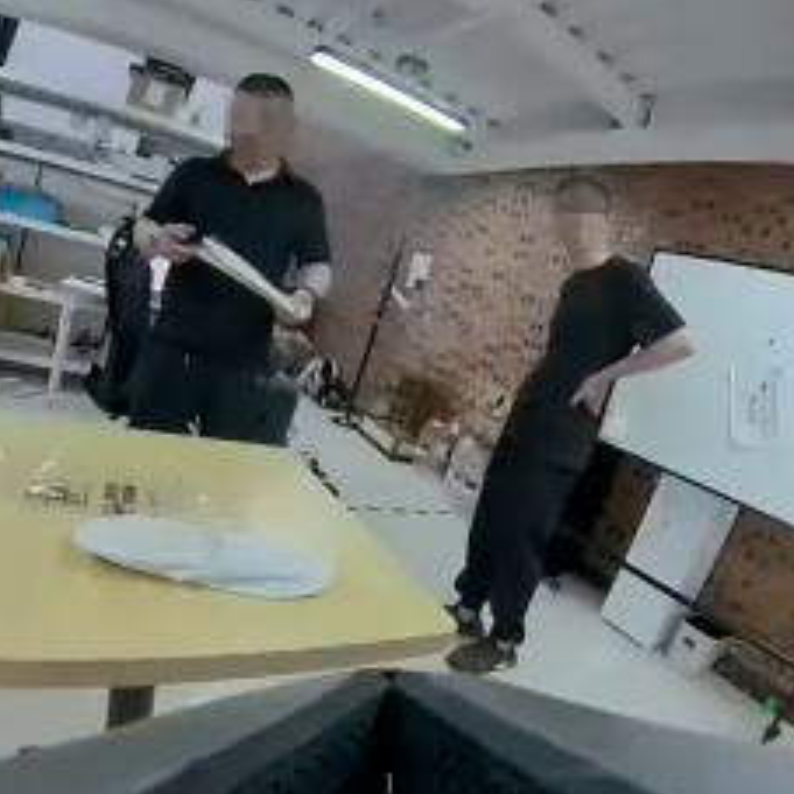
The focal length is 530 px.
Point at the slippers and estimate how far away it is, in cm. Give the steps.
Pixel: (201, 561)
Edge pixels: (74, 531), (329, 580)
Apparent size = √((329 - 74)² + (580 - 531)²) = 260 px
True size ≈ 31.0 cm
Depth = focal length × true size / apparent size = 530 × 31.0 / 260 = 63.2 cm
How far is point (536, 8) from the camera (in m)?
2.325
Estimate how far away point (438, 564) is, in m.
2.497
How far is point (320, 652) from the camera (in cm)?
52.2
